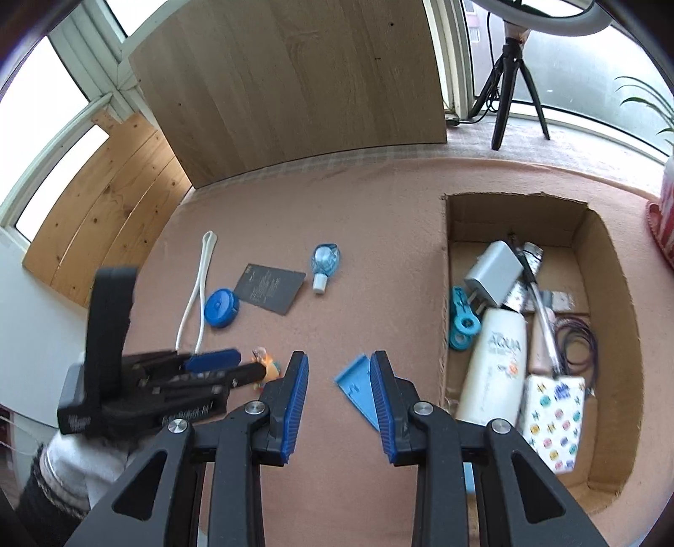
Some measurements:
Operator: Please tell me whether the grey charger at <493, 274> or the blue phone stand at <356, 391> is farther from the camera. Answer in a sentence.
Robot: When the grey charger at <493, 274> and the blue phone stand at <356, 391> are compared by camera distance, the farther is the blue phone stand.
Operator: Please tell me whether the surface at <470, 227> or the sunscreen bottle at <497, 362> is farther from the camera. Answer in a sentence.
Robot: When the surface at <470, 227> and the sunscreen bottle at <497, 362> are compared by camera distance, the farther is the surface at <470, 227>.
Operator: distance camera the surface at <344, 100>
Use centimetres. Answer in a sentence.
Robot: From where the picture was taken, the surface at <344, 100> is about 32.8 cm away.
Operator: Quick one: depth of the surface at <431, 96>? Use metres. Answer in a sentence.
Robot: The distance between the lens and the surface at <431, 96> is 0.288 m.
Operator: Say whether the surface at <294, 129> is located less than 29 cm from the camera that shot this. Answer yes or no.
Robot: No
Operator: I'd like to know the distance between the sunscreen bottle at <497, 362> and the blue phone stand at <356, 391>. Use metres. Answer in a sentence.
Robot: The direct distance between the sunscreen bottle at <497, 362> and the blue phone stand at <356, 391> works out to 0.118 m.
